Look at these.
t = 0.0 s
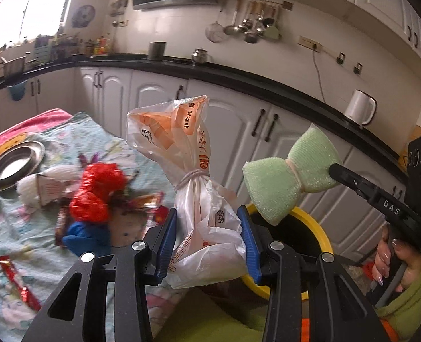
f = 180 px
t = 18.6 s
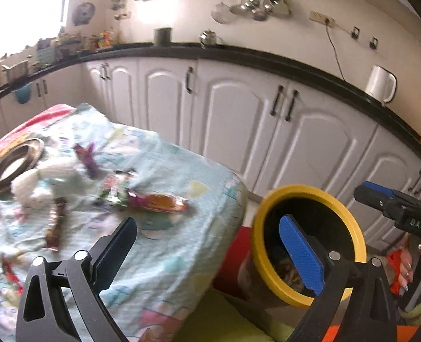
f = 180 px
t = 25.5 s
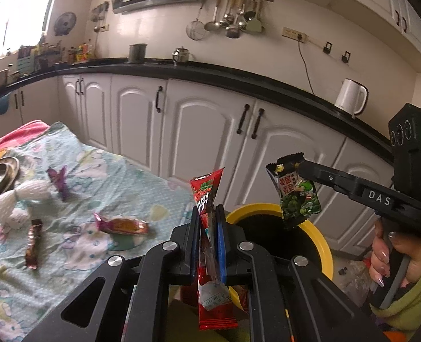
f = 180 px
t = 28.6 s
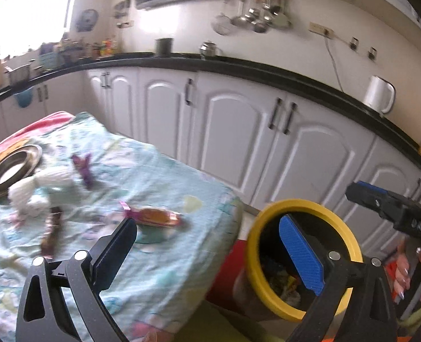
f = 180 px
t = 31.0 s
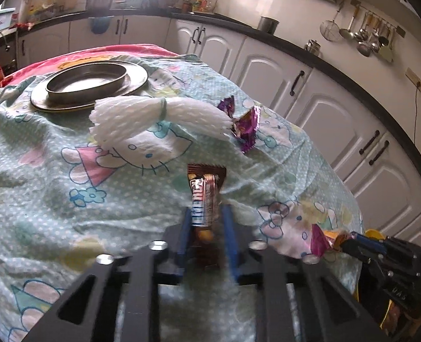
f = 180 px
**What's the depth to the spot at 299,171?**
21.5cm

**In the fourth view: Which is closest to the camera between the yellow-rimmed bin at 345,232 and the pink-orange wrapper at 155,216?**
The pink-orange wrapper

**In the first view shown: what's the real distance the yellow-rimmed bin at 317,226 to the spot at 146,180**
43.7cm

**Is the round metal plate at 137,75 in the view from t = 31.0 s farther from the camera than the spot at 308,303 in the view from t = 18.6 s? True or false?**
True

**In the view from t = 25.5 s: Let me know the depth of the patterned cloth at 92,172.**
29.6cm

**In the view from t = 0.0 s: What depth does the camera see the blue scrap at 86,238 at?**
16.5cm

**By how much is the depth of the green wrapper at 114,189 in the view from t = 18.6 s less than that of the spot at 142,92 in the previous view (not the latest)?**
67.6cm

